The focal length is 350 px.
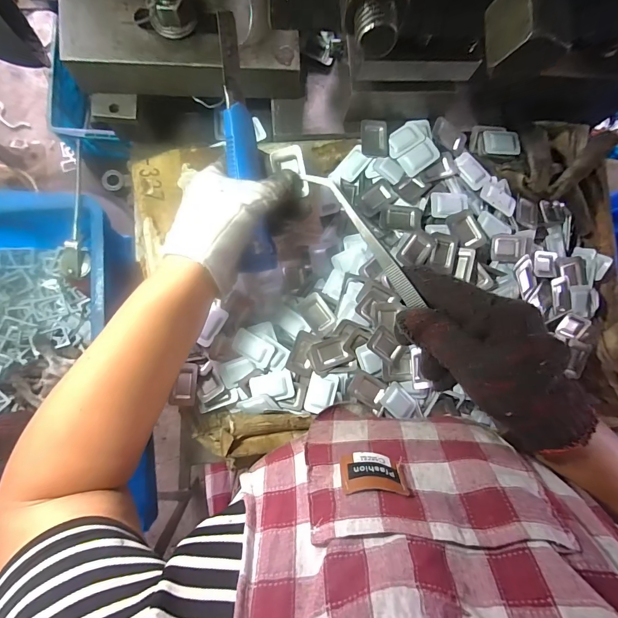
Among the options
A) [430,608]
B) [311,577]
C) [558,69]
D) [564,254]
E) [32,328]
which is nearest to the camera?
[430,608]

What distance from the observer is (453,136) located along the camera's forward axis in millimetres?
368

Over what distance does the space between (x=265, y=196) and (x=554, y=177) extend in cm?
29.6

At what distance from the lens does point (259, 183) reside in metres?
0.268

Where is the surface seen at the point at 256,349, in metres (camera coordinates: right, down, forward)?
(-0.049, 0.039, 0.325)

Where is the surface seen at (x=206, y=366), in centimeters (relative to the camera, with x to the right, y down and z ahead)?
(-10.1, 5.7, 34.2)

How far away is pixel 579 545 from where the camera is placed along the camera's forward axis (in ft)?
0.645

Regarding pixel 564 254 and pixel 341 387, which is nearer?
pixel 341 387

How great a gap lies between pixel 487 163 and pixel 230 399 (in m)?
0.357

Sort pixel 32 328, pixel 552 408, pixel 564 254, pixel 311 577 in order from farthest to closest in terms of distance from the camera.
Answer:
pixel 32 328, pixel 564 254, pixel 552 408, pixel 311 577

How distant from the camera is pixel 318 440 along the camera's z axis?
0.913 feet

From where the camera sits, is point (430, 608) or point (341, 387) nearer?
point (430, 608)

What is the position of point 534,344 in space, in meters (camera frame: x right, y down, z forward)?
(0.151, 0.024, 0.233)

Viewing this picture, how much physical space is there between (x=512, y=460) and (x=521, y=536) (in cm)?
6.8

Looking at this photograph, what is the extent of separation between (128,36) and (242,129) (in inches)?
5.27

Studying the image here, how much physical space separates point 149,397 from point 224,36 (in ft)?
0.924

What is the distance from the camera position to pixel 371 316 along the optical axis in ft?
1.103

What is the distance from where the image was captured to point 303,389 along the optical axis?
33.6 centimetres

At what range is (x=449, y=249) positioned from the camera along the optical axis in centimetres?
34.7

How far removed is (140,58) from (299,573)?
1.322ft

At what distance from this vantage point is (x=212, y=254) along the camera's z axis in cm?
24.5

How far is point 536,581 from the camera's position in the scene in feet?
0.585

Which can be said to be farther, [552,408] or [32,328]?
[32,328]
